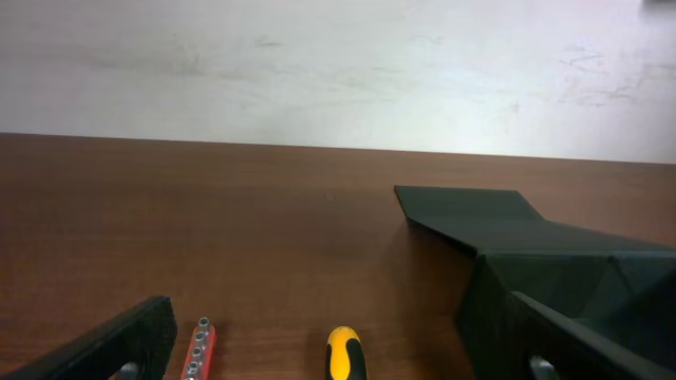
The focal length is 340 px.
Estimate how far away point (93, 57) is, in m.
0.52
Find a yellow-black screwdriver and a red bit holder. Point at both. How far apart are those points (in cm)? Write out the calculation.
Yellow-black screwdriver: at (345, 363), depth ≈ 23.4 cm
Red bit holder: at (203, 342), depth ≈ 25.1 cm
Difference in the image plane ≈ 10.5 cm
Depth difference = 25.1 − 23.4 = 1.7 cm
Straight-line distance = √(difference in the image plane² + depth difference²) = √(10.5² + 1.7²) = 10.6 cm
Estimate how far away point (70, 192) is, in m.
0.43
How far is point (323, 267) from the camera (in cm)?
36.0
